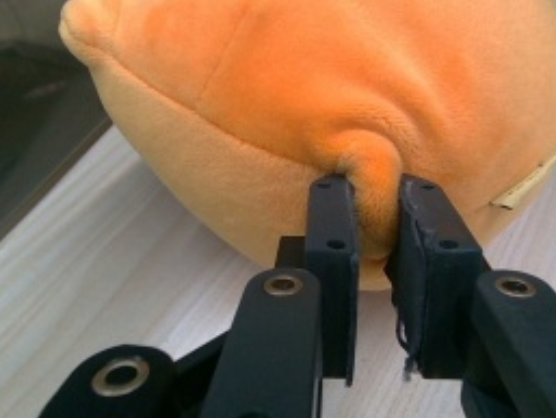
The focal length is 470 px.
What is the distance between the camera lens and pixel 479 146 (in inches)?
3.66

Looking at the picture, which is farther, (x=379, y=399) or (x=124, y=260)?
(x=124, y=260)

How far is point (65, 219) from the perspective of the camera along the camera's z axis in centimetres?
20.3

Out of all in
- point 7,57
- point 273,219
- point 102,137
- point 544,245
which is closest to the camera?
point 273,219

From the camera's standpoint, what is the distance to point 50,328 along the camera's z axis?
17.3cm

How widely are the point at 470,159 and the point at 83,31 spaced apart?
86mm

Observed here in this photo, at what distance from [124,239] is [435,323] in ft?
0.485

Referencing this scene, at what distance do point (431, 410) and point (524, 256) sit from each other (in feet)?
0.217

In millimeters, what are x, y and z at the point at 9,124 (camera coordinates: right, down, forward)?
(-130, -42, 242)

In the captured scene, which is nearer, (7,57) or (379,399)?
(379,399)

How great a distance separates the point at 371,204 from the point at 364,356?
0.077 m

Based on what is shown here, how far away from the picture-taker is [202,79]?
97mm

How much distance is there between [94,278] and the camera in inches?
7.22

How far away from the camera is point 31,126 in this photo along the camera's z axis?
238mm

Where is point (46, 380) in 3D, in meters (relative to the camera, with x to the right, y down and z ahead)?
(-0.074, 0.055, 0.162)

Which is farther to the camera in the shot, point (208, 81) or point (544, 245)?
point (544, 245)

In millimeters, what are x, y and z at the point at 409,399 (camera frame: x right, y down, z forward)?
(40, 58, 141)

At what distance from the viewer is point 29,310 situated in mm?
179

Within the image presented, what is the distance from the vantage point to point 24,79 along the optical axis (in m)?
0.263

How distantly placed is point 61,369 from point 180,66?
11.7 cm

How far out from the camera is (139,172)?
214 mm

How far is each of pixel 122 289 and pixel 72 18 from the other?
10.4cm

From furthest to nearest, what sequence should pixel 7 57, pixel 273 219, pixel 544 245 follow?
pixel 7 57 → pixel 544 245 → pixel 273 219
